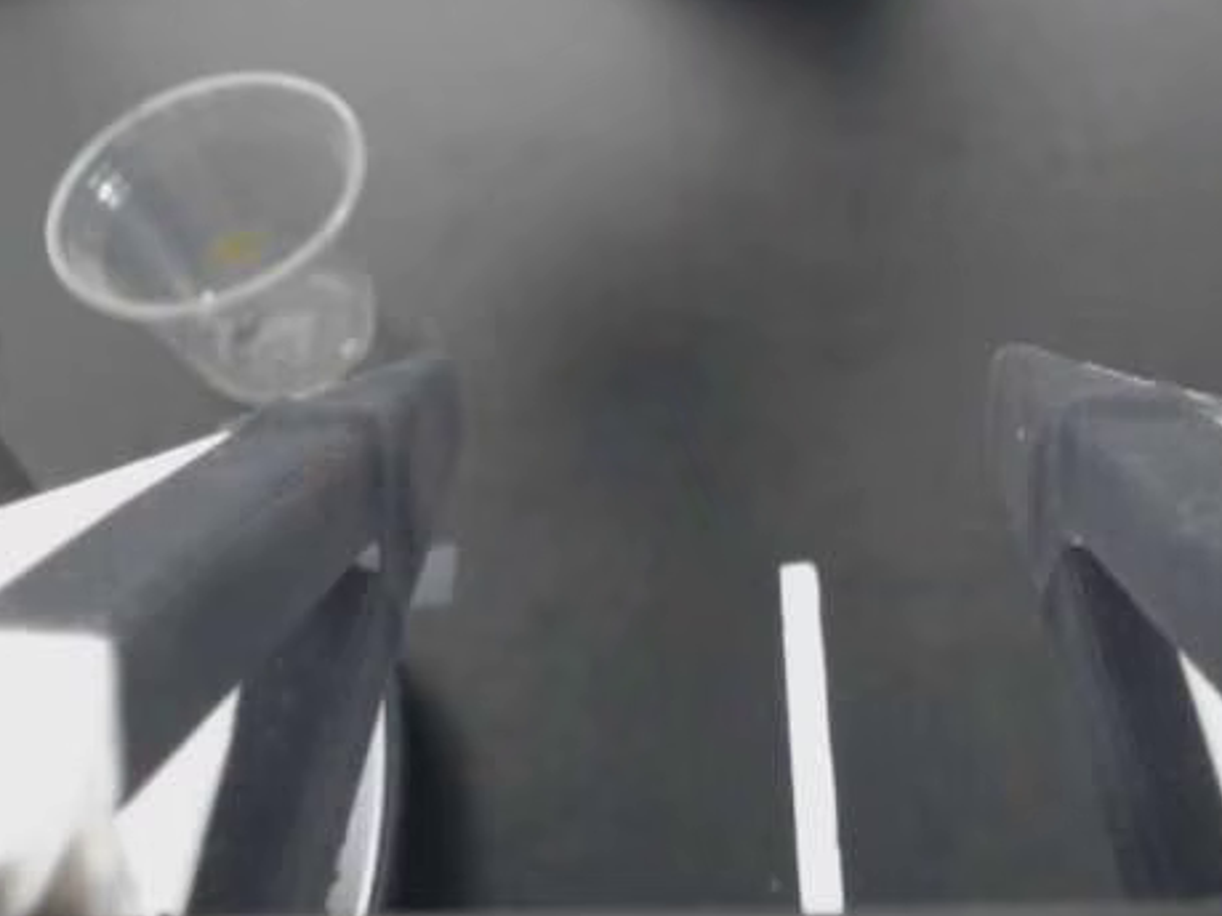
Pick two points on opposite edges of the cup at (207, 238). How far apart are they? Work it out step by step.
Actual span: about 9.4 cm
Opposite edges: (199, 80), (216, 388)
Apparent span = sqrt((216 - 199)^2 + (388 - 80)^2) = 308 px
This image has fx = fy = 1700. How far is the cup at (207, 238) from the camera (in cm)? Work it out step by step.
Distance = focal length * actual span / apparent span = 1700 * 9.4 / 308 = 51.9 cm
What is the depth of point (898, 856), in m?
0.41
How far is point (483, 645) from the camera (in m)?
0.46
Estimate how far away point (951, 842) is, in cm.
41.0
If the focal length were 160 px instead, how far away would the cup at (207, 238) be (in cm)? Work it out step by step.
Distance = focal length * actual span / apparent span = 160 * 9.4 / 308 = 4.9 cm
